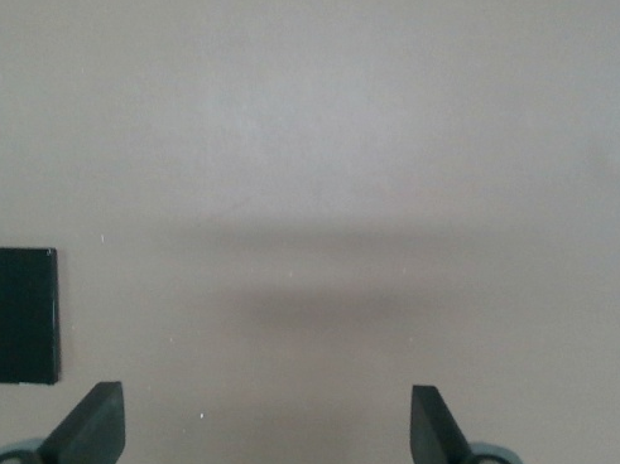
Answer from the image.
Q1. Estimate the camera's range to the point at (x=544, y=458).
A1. Approximately 0.583 m.

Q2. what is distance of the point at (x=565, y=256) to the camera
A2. Approximately 0.553 m.

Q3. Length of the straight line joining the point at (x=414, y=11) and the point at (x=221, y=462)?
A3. Approximately 0.555 m.

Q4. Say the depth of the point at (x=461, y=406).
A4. Approximately 0.573 m.

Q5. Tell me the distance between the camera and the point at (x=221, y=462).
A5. Approximately 0.579 m.

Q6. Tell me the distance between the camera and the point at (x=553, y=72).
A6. Approximately 0.526 m.

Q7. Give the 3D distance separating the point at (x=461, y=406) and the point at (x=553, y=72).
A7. Approximately 0.391 m.

